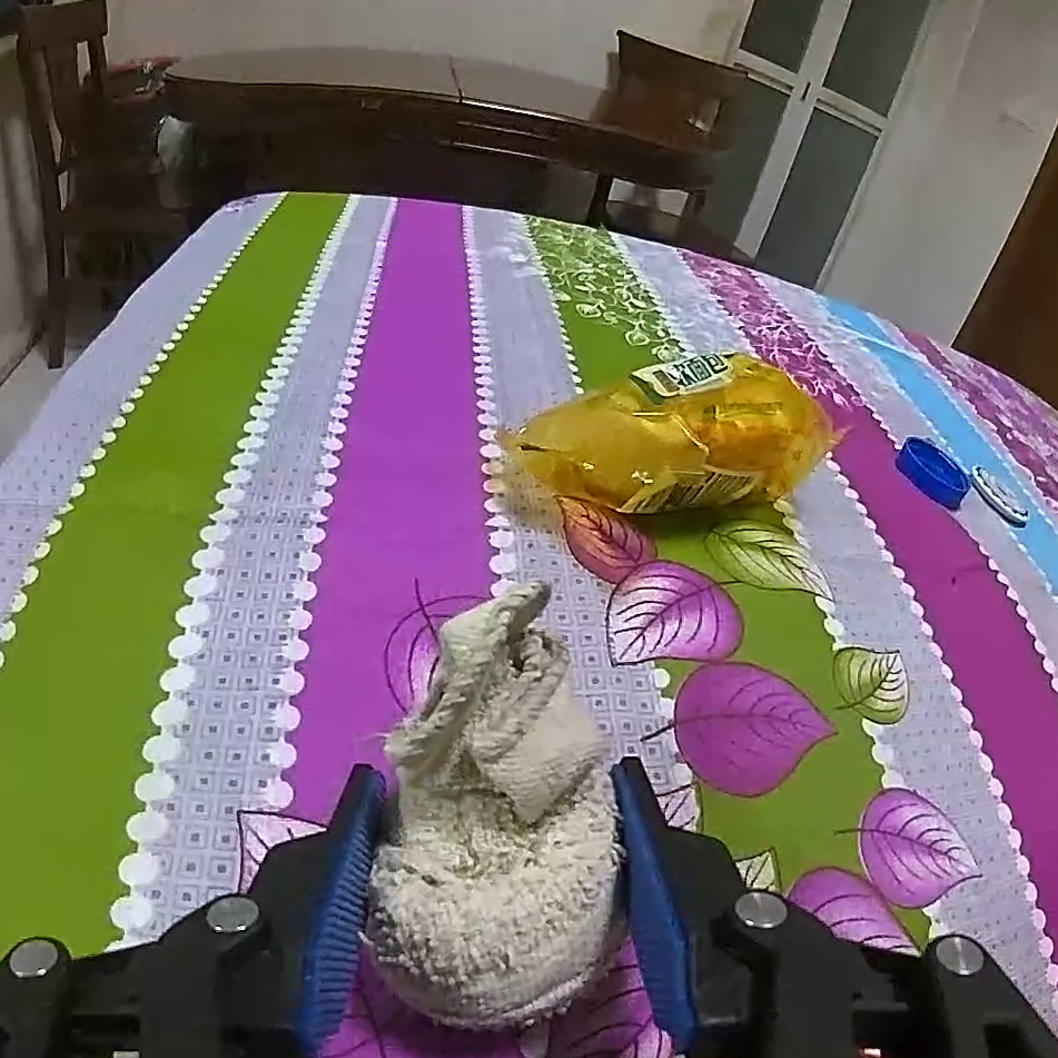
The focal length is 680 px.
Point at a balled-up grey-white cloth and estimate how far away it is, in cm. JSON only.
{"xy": [495, 873], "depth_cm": 9.7}
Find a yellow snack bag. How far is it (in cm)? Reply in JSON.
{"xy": [674, 428], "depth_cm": 17.8}
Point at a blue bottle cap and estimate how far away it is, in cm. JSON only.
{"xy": [935, 470], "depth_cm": 26.6}
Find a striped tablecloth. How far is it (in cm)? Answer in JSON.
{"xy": [70, 597], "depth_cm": 13.7}
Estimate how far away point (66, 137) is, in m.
1.064
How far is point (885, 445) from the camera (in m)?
0.281
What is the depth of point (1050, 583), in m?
0.244
